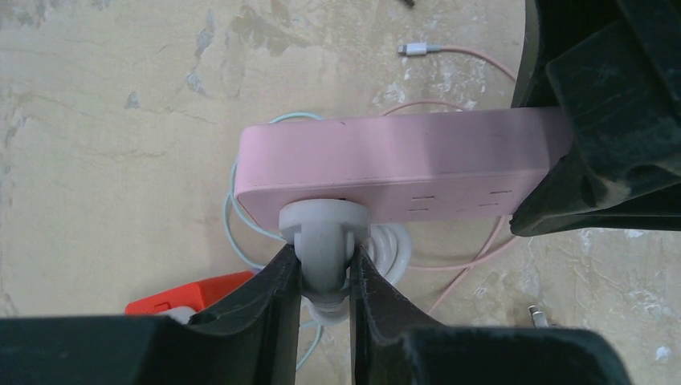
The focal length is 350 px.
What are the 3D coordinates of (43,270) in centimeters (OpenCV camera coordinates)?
(-31.1, 7.7, 35.1)

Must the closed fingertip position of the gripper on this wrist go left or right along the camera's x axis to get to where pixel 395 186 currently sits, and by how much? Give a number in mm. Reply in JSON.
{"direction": "right", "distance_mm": 24}

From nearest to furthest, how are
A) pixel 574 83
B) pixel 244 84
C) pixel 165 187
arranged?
pixel 574 83, pixel 244 84, pixel 165 187

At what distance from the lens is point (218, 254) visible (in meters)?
0.296

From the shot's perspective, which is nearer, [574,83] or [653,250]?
[574,83]

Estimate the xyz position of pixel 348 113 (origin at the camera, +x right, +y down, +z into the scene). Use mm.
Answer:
(2, -63, 266)

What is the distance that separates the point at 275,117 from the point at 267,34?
2.74 inches

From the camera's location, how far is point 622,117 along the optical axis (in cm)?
4.8

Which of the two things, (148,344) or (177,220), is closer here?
(148,344)

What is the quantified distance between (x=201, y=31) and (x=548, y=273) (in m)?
0.337

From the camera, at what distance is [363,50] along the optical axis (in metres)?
0.263

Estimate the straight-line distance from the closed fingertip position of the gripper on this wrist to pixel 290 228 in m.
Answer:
0.034

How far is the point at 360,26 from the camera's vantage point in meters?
0.263

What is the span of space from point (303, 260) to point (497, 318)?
0.595 feet

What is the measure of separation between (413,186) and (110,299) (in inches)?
13.55

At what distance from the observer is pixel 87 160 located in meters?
0.335

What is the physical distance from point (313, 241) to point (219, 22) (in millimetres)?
265

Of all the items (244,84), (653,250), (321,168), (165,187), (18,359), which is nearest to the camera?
(18,359)

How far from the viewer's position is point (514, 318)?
0.770 ft

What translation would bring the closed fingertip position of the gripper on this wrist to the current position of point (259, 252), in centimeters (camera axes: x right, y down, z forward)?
(-6.3, 2.3, 13.8)

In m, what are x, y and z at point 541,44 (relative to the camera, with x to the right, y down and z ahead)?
(0.057, -0.044, 0.099)

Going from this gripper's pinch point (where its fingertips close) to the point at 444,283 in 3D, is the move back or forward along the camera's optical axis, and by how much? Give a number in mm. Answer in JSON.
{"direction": "forward", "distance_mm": 99}

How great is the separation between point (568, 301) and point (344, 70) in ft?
0.747

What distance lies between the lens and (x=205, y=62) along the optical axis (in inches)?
11.79

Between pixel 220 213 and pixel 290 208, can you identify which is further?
pixel 220 213

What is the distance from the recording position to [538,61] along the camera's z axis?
10.4cm

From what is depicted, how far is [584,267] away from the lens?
0.224m
